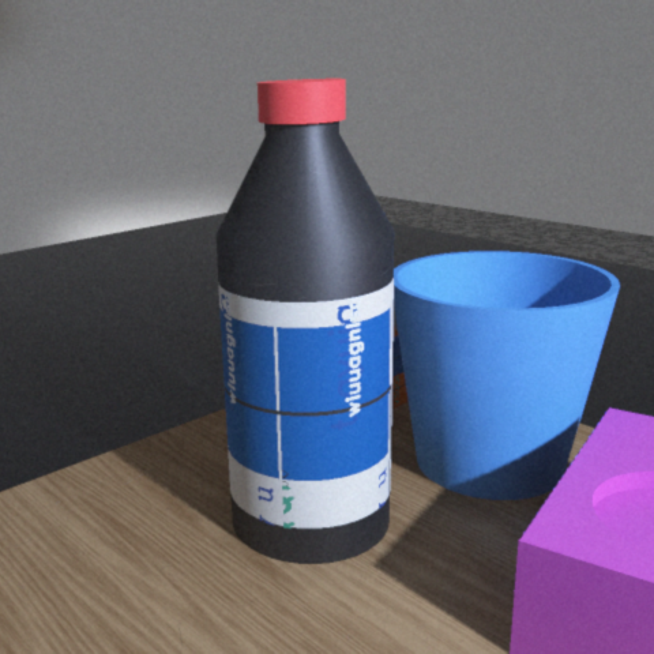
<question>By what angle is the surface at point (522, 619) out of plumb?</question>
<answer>approx. 0 degrees</answer>
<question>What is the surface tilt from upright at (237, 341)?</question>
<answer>approx. 0 degrees</answer>
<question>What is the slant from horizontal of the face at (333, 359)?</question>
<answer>approx. 90 degrees</answer>
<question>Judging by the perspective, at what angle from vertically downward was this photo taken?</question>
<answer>approx. 71 degrees</answer>
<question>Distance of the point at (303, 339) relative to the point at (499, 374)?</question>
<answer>approx. 9 centimetres</answer>
